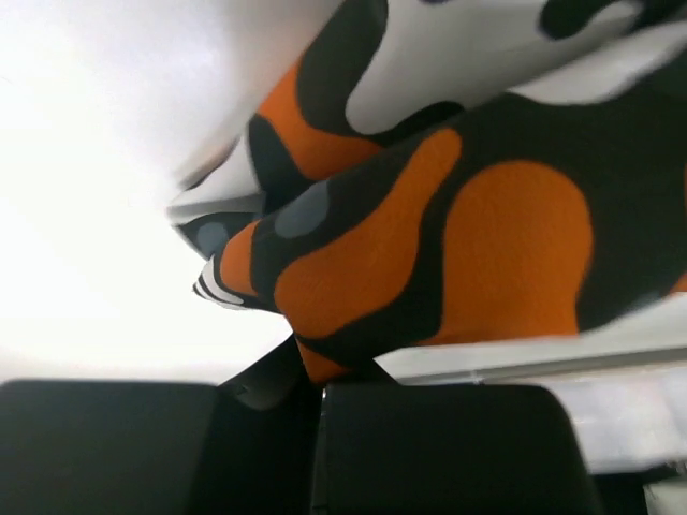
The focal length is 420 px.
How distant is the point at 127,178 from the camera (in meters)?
0.126

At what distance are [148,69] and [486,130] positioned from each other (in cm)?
7.9

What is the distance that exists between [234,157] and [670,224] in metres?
0.102

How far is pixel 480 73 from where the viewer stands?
10.4 centimetres

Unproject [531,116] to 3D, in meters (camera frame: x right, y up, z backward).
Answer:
(0.034, 0.026, -0.076)

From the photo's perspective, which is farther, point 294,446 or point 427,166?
point 427,166

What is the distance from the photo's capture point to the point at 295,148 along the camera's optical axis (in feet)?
0.367

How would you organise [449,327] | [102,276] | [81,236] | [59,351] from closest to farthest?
[449,327] < [81,236] < [102,276] < [59,351]

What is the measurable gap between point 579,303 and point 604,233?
1.3 centimetres

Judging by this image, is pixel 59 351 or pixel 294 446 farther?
pixel 59 351

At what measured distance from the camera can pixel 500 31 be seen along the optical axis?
9.6cm

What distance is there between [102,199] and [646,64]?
0.143m

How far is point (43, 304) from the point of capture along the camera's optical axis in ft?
0.592

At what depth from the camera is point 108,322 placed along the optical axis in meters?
0.197

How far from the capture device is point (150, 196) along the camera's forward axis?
13.3cm

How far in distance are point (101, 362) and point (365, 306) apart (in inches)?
8.31

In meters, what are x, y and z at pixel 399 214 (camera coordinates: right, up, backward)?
(0.011, 0.009, -0.081)

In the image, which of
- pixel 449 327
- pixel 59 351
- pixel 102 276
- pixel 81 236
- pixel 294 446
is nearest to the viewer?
pixel 294 446

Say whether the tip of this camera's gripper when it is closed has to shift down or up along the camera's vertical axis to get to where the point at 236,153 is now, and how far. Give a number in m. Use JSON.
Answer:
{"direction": "up", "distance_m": 0.047}

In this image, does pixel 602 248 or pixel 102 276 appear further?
pixel 102 276

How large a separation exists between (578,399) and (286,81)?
321 millimetres

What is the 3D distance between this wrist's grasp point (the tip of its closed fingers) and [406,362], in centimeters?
13.0

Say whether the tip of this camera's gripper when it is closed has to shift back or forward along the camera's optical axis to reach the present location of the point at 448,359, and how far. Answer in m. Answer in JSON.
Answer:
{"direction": "forward", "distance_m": 0.113}

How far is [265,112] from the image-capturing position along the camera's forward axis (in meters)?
0.109

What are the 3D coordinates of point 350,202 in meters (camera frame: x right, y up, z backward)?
(0.001, 0.012, -0.086)

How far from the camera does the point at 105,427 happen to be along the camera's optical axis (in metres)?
0.032

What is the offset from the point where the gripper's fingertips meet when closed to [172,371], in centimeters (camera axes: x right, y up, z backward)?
(-9.6, -4.9, -10.1)
